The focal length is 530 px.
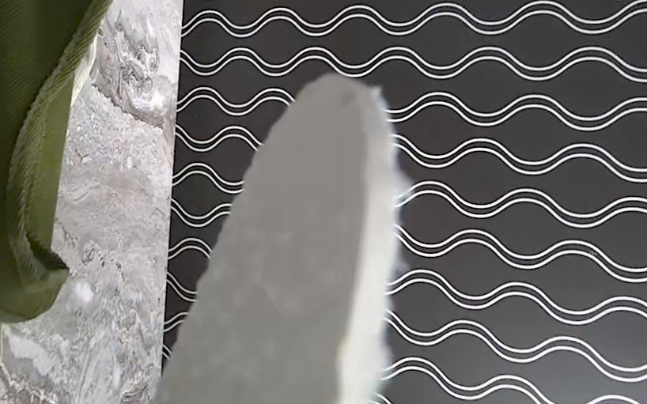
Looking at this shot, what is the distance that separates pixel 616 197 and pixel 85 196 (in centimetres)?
48.9

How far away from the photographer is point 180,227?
0.60 m

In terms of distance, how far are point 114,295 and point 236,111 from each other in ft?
0.85

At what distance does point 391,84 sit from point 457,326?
235mm

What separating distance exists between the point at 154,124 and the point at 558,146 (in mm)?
382

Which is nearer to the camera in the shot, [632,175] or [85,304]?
[85,304]

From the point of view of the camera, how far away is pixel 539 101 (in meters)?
0.60

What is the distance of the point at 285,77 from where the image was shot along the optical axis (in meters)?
0.59

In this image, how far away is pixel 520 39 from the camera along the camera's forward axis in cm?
59.2

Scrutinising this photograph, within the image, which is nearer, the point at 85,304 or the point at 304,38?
the point at 85,304

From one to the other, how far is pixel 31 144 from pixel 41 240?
0.159ft

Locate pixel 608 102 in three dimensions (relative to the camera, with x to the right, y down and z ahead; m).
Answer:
(0.243, -0.088, 0.596)

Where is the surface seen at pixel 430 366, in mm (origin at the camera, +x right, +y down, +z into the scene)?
(95, 153, 606)

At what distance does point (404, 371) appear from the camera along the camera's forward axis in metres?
0.61

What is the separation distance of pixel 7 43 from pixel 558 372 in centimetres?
58.6

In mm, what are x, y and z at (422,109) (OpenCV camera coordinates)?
(89, -89, 593)

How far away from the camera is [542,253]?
60.3 cm

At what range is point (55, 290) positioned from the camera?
190mm

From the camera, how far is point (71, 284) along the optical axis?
1.064ft

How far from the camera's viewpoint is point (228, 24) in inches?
23.10
